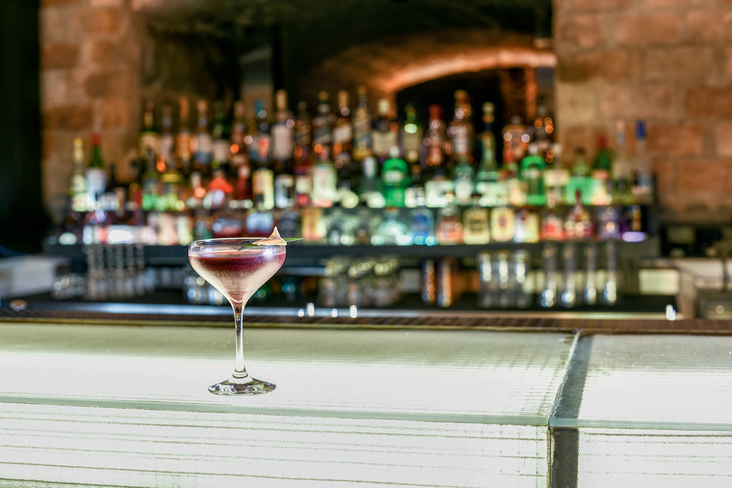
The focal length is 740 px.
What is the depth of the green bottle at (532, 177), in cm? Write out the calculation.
Edge pixels: (532, 142), (532, 205)
Actual size ~ 25.3 cm
Size in pixels = 205 - 142 = 63 px
Depth = focal length * actual size / size in pixels = 740 * 25.3 / 63 = 297.2 cm
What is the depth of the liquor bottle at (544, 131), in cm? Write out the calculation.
Edge pixels: (544, 99), (546, 162)
Actual size ~ 26.6 cm
Size in pixels = sqrt((546 - 544)**2 + (162 - 99)**2) = 63 px
Depth = focal length * actual size / size in pixels = 740 * 26.6 / 63 = 312.4 cm
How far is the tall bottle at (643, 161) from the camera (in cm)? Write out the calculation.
Edge pixels: (643, 120), (642, 203)
Actual size ~ 31.5 cm
Size in pixels = sqrt((643 - 642)**2 + (203 - 120)**2) = 83 px
Depth = focal length * actual size / size in pixels = 740 * 31.5 / 83 = 280.8 cm
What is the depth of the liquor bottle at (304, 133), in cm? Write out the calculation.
Edge pixels: (303, 101), (302, 166)
Actual size ~ 27.8 cm
Size in pixels = sqrt((303 - 302)**2 + (166 - 101)**2) = 65 px
Depth = focal length * actual size / size in pixels = 740 * 27.8 / 65 = 316.5 cm
